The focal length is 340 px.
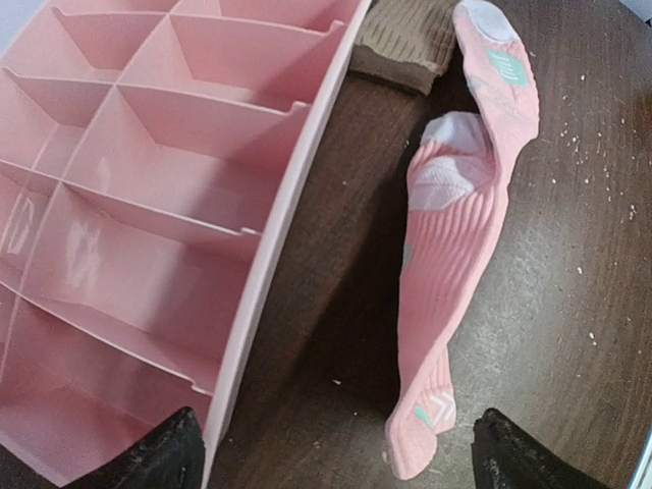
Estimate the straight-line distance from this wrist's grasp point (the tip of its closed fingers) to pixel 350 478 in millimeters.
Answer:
111

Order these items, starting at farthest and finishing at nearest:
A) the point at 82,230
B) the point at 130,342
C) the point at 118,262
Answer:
the point at 118,262
the point at 82,230
the point at 130,342

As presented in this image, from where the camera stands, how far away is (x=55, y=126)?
20.0cm

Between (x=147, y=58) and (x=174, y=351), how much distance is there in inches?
6.55

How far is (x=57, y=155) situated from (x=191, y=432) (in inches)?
9.59

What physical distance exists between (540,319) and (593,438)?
0.375 feet

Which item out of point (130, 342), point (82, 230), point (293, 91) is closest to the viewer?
point (130, 342)

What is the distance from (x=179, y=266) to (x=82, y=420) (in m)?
0.11

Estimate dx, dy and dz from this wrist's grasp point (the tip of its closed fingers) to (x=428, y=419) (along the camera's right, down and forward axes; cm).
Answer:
(4.7, 3.2, 6.7)

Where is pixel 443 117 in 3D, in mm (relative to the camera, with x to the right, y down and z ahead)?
(72, -91, 208)

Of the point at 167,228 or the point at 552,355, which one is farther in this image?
the point at 552,355

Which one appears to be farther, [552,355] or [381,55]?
[381,55]

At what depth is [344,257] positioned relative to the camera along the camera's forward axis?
0.661 ft

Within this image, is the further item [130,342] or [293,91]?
[293,91]

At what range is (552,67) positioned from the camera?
0.865 feet

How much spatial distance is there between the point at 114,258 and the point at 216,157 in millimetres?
92

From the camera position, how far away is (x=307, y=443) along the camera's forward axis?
0.575 feet

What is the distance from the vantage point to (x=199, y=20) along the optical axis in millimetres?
166

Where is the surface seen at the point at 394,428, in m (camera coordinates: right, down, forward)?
(0.024, 0.069, 0.123)

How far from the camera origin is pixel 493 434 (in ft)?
0.26

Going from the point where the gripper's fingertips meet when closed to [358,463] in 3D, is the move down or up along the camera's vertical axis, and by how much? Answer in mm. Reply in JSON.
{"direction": "down", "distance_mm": 68}

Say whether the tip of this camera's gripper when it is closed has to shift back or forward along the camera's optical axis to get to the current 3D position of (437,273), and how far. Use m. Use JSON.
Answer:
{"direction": "forward", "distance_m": 0.056}

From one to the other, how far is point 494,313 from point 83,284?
0.26 metres

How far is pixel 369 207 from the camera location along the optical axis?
8.26 inches

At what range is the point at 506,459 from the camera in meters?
0.07

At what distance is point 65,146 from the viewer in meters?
0.20

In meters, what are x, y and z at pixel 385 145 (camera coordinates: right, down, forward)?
(0.034, -0.074, 0.221)
